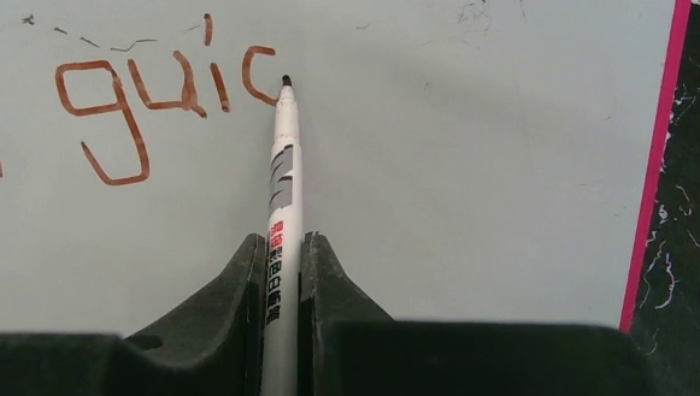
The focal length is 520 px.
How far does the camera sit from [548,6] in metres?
0.19

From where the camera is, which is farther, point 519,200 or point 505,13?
point 519,200

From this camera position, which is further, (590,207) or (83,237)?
(590,207)

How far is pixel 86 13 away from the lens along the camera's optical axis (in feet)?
0.54

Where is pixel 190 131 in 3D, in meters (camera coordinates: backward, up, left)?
(-0.192, 0.025, 0.060)

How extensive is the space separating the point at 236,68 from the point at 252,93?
0.036 ft

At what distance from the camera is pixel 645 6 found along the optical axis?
0.20m

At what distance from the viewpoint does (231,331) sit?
0.08 m

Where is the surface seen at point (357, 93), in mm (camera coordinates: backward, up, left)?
(-196, 39, -2)

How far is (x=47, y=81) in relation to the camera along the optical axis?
17.4cm

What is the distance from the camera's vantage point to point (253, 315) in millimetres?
100

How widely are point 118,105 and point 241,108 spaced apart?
1.74 inches

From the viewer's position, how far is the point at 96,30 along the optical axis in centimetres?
16.9

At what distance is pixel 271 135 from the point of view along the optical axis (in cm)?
19.8

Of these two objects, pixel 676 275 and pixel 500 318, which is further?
pixel 676 275

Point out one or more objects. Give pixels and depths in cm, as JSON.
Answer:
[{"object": "white marker", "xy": [282, 204], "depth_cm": 14.8}]

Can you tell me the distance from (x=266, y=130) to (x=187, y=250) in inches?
2.53

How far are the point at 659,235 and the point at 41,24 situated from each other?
0.39 meters
